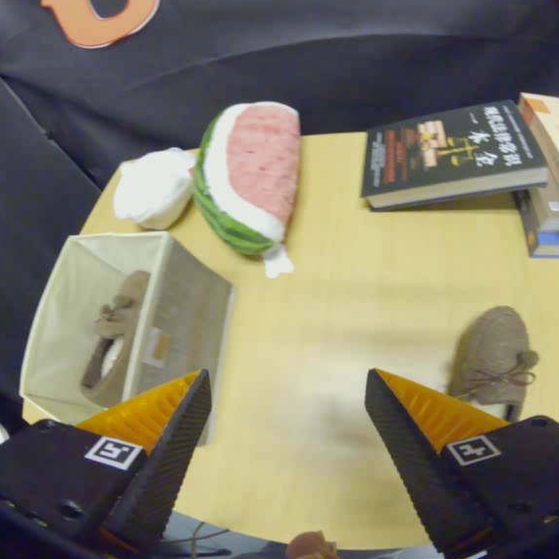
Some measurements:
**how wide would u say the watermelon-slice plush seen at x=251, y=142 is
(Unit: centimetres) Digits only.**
13.8

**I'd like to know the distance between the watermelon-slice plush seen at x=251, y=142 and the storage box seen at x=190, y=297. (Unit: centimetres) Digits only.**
25.8

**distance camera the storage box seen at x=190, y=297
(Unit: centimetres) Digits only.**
33.2

